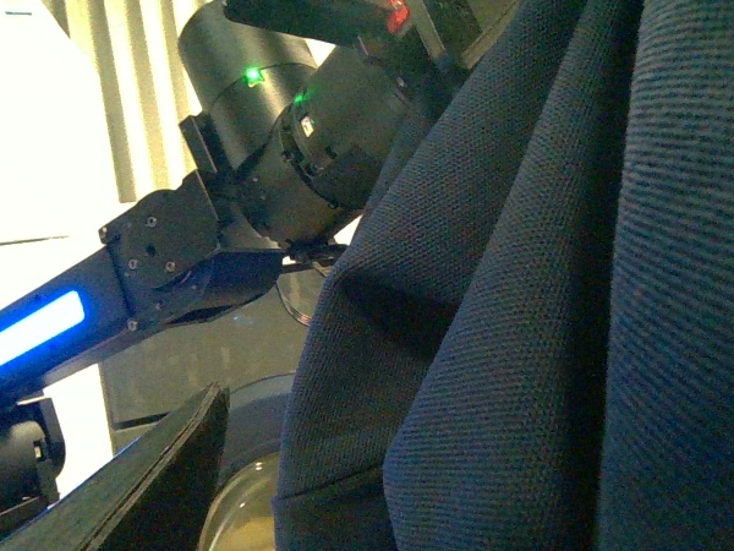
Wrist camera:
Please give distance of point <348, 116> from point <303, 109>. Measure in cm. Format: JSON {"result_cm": 2.4}
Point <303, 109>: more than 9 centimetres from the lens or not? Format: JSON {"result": true}
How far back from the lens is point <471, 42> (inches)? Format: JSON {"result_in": 4.7}
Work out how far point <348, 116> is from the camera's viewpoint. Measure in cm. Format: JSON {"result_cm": 17.3}
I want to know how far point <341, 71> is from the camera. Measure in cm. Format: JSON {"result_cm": 17.0}
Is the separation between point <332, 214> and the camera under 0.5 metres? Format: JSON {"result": true}
